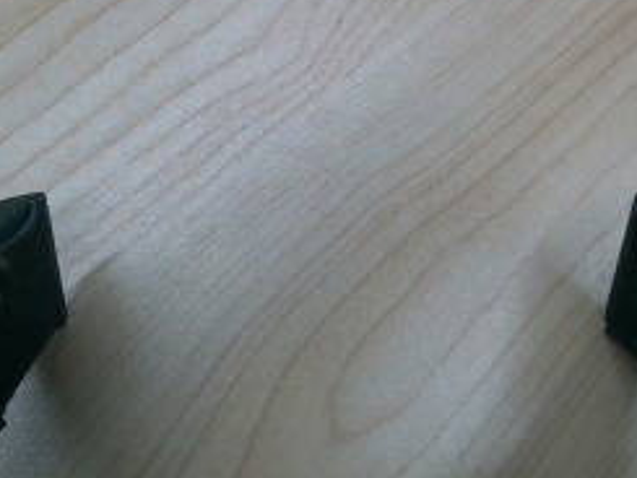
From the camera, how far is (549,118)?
0.112 meters

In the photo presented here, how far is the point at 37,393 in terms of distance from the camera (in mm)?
89

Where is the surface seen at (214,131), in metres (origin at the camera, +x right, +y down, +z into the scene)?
(-0.020, -0.021, 0.107)

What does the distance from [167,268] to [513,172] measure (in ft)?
0.216

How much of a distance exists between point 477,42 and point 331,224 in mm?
52

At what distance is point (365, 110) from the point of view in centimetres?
11.1

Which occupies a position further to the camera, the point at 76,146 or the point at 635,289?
the point at 76,146

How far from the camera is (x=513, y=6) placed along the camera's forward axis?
4.82 inches

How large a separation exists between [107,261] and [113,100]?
0.110 ft

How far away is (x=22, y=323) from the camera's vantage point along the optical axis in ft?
0.236

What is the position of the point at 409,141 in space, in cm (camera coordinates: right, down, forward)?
(1.7, -1.9, 10.9)

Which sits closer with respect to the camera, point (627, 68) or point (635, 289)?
point (635, 289)

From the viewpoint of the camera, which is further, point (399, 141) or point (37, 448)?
point (399, 141)

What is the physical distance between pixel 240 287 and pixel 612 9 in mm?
100

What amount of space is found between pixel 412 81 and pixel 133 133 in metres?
0.056

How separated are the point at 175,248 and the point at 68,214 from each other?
2.1 cm

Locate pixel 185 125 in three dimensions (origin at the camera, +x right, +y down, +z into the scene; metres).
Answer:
(-0.026, -0.022, 0.108)

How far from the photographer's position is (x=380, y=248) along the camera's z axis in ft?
0.329

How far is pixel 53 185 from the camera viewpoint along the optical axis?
4.01 inches

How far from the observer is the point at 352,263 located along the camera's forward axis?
0.099m

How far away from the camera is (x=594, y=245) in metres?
0.103
